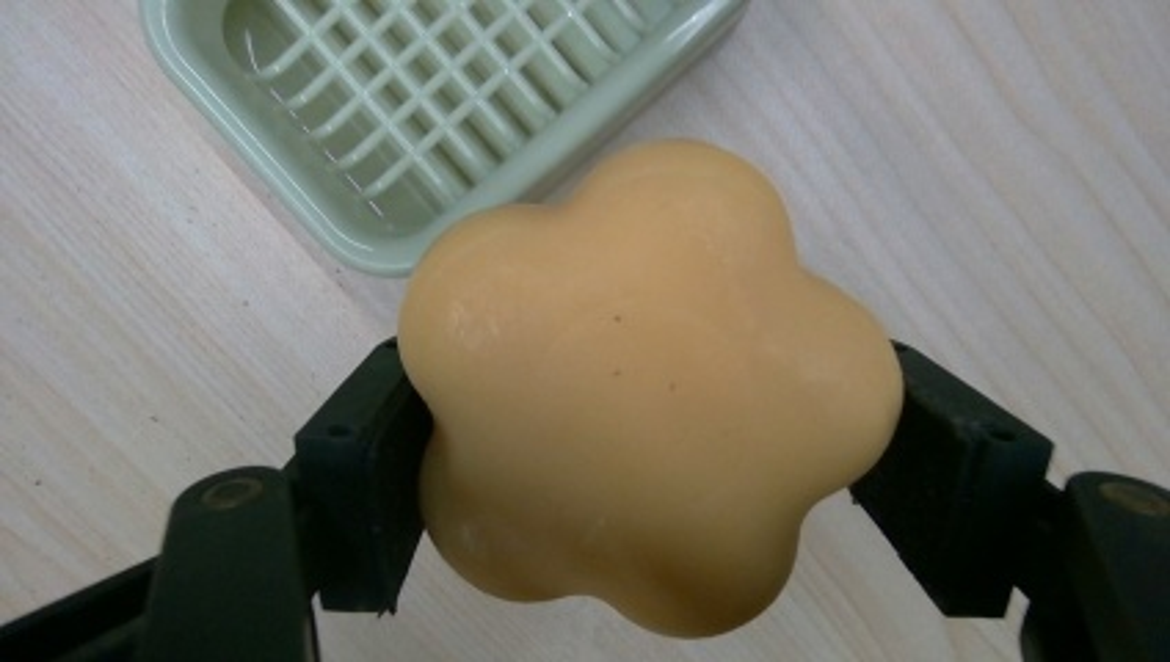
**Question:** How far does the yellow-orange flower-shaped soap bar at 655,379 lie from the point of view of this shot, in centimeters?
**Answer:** 6.8 centimeters

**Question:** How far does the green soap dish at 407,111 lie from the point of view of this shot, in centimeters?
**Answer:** 14.4 centimeters

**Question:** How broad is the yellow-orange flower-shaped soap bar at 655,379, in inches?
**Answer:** 2.3 inches

